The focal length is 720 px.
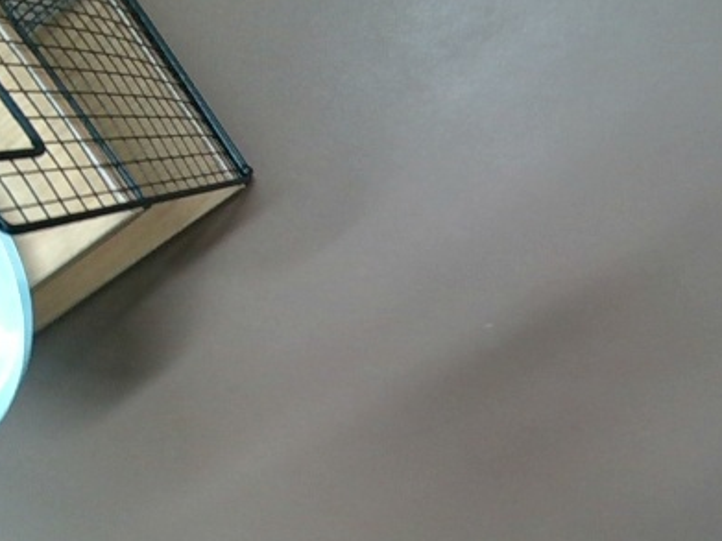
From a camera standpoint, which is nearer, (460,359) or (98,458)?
(460,359)

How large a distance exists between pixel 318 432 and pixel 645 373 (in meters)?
0.244

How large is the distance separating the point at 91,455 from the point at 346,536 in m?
0.214

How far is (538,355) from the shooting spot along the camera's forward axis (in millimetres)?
492

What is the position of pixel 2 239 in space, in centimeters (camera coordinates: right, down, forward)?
(-16.8, -1.4, 36.0)

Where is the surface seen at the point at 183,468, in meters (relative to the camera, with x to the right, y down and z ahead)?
(-0.139, 0.157, 0.570)

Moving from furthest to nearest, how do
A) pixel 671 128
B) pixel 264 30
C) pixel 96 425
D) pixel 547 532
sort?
pixel 96 425 → pixel 547 532 → pixel 264 30 → pixel 671 128

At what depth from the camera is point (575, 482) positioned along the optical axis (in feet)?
1.660

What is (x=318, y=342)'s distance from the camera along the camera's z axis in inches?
20.62

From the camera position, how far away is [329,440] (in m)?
0.539

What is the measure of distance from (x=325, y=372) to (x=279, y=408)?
48 millimetres

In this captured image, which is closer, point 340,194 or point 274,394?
point 340,194

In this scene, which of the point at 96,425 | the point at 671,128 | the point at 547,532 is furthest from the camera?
the point at 96,425

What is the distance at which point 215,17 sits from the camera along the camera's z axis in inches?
19.32

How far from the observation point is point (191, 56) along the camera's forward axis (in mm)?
499

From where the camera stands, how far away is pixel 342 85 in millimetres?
482

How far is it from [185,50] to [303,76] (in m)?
0.080

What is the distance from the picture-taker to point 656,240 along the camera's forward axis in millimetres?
460

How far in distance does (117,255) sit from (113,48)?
0.124 m

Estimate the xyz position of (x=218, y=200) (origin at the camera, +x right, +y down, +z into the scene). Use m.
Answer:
(-0.094, -0.046, 0.498)

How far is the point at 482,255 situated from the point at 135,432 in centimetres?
30.6

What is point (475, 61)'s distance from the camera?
462 mm

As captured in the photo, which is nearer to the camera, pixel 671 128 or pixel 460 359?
pixel 671 128
